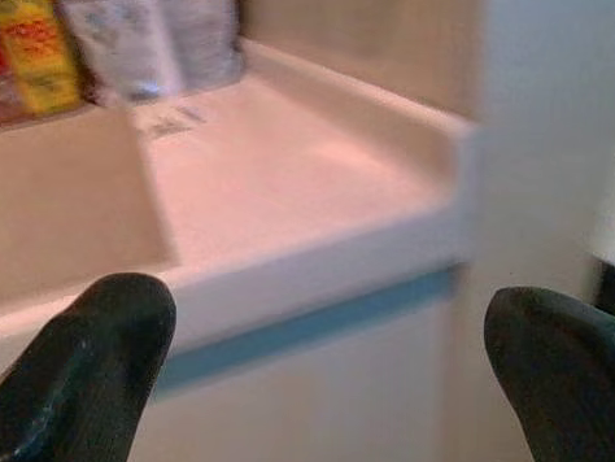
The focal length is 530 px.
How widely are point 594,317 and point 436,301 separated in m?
0.200

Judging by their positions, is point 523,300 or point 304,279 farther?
point 304,279

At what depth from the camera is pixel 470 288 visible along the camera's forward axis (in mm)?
279

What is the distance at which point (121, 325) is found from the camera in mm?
78

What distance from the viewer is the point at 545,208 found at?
0.881 feet

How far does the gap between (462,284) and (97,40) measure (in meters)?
0.389

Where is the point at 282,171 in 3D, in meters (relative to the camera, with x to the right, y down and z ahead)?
(-0.015, -0.035, 0.315)

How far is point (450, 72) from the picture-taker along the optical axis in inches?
9.64

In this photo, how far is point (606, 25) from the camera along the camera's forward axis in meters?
0.232

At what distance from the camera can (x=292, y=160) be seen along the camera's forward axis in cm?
32.9

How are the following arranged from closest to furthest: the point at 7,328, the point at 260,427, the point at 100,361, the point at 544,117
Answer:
the point at 100,361 < the point at 7,328 < the point at 544,117 < the point at 260,427

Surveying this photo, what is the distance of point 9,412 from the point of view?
0.059 metres

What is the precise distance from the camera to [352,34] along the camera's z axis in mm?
335

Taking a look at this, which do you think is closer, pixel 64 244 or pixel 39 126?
pixel 64 244

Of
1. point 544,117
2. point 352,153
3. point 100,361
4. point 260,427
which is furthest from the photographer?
point 352,153

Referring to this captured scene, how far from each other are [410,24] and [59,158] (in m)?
0.268

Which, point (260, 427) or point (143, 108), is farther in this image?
point (143, 108)

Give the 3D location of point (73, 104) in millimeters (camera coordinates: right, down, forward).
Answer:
(-225, -121, 503)

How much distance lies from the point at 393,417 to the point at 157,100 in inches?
14.01

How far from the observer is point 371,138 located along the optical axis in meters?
0.312

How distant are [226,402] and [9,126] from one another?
1.217 ft

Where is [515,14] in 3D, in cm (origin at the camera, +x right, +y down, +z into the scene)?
(8.3, -8.6, 21.6)

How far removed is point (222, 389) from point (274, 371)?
0.088 ft
